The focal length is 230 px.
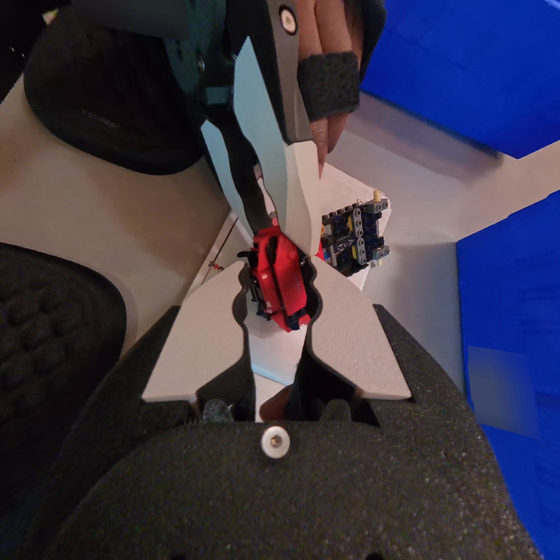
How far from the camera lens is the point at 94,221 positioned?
0.169 m

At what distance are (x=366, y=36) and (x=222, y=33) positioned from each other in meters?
0.077

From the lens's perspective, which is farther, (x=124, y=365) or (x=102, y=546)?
(x=124, y=365)

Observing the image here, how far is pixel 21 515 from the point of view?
0.123 metres

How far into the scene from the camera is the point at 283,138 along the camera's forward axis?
9.7 centimetres

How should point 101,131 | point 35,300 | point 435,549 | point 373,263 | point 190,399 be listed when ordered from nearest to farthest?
point 435,549 → point 190,399 → point 35,300 → point 101,131 → point 373,263

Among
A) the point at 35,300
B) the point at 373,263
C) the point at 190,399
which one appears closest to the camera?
the point at 190,399

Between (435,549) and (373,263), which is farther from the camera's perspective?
(373,263)

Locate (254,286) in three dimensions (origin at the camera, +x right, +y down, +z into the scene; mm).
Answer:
(-16, 4, 145)

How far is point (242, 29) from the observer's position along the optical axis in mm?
89

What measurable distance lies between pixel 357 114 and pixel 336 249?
0.159m

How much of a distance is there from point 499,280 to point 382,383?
0.655 ft

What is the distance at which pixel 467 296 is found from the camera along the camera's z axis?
0.220 m

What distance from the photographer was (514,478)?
166mm

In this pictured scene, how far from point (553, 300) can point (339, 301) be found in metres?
0.169

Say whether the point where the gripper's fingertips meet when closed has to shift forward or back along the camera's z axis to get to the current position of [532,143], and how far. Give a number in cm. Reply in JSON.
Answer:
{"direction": "forward", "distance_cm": 9.7}

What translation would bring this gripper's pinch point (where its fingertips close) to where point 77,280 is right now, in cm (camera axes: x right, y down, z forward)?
(-12.6, 1.0, 0.4)

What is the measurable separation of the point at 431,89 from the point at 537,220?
151 mm

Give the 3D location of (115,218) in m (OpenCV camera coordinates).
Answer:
(-0.120, -0.045, 0.172)

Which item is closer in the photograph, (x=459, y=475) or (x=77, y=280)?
(x=459, y=475)

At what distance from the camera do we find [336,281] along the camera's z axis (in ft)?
0.348

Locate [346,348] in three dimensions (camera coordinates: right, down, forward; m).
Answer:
(0.021, 0.022, 0.075)

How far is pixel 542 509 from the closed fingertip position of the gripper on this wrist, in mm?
228

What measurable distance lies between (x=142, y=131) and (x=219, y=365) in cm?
18.3

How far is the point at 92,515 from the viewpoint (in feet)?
0.133

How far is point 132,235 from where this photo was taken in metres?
0.173

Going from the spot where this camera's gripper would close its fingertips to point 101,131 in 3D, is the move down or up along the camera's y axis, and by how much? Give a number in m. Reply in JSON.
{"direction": "up", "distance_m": 0.093}
